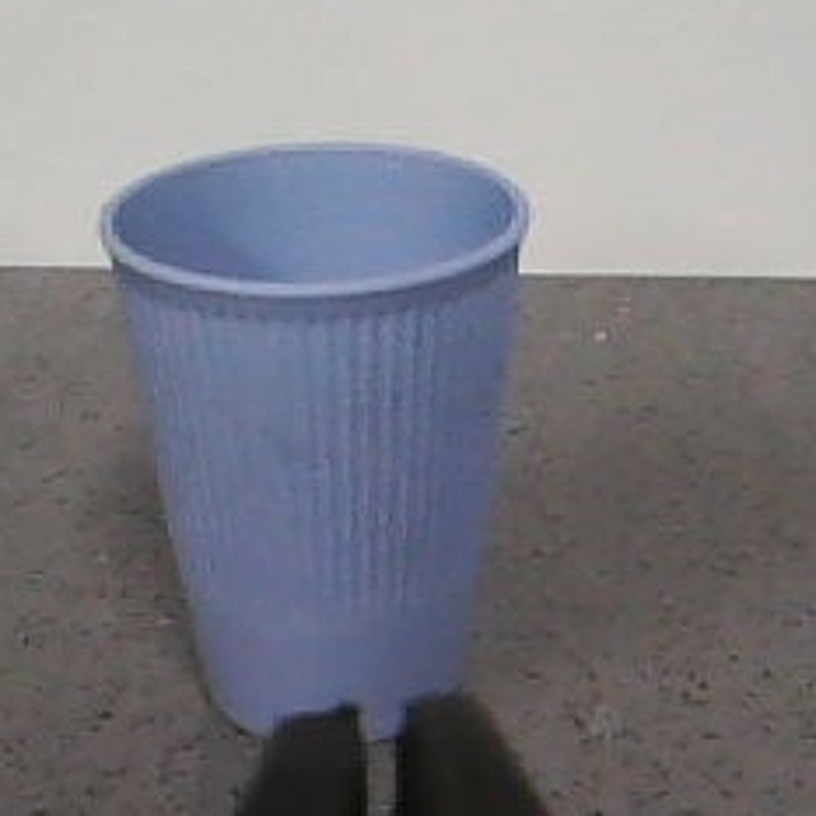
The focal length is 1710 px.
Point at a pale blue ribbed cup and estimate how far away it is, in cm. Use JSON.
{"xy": [320, 295], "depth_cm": 29.1}
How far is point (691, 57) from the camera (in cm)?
54.4
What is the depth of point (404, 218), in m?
0.359
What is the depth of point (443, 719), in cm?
10.5
